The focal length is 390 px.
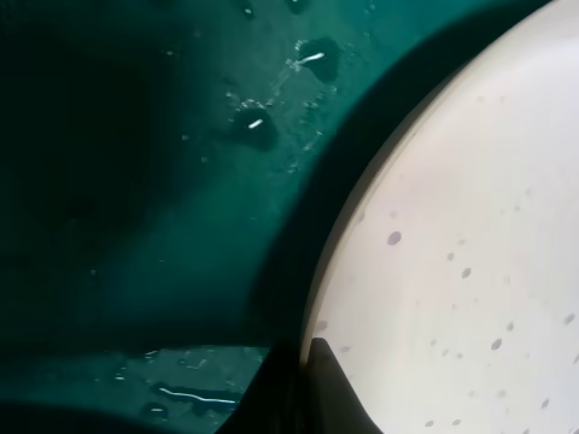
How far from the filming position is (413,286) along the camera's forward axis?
0.110 m

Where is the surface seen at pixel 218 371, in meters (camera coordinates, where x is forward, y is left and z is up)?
(0.100, 0.018, -0.039)

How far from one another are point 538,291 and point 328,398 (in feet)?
0.345

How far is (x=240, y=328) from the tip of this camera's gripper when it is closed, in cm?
1.5

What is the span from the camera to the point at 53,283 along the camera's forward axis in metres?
0.082

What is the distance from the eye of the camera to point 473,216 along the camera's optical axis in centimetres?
10.9

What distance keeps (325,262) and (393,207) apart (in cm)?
2.2

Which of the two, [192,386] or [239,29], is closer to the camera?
[239,29]

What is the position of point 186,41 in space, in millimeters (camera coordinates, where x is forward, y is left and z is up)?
(76, 20, 34)

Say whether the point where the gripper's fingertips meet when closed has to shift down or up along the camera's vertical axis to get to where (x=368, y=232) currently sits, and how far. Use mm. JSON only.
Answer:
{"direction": "up", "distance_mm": 30}

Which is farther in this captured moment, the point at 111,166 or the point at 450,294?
the point at 450,294

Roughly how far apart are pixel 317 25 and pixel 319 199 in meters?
0.038

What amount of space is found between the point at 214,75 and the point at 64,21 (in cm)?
2.7

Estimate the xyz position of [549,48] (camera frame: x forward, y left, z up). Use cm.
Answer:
(9.7, -6.6, 4.3)

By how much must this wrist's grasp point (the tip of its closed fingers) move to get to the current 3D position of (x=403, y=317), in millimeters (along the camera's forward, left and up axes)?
(17, -31, 5)

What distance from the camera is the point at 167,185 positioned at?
0.083 metres

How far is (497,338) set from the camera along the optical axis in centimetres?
13.2

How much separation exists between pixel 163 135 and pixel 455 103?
0.224ft

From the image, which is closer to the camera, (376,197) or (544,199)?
(376,197)

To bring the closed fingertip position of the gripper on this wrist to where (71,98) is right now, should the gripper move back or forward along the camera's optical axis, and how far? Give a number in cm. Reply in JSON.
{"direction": "back", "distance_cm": 2.1}

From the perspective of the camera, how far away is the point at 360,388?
11.2 cm

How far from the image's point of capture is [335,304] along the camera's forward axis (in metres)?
0.100

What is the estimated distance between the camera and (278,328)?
0.101 m

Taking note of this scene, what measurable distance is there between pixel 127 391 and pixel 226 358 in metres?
0.024

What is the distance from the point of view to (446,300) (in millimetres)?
118
